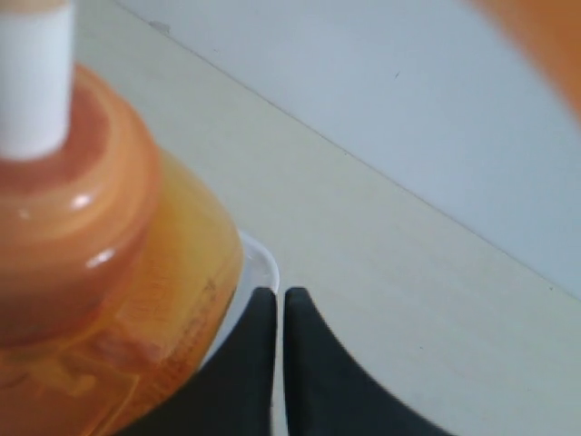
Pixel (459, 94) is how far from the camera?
About 36.5cm
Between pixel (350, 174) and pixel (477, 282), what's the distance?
About 15.7cm
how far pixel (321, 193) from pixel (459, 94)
About 14.1cm
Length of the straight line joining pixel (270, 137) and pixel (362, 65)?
About 10.5cm
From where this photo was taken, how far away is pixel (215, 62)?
About 44.2cm
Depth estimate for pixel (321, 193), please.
About 40.7cm
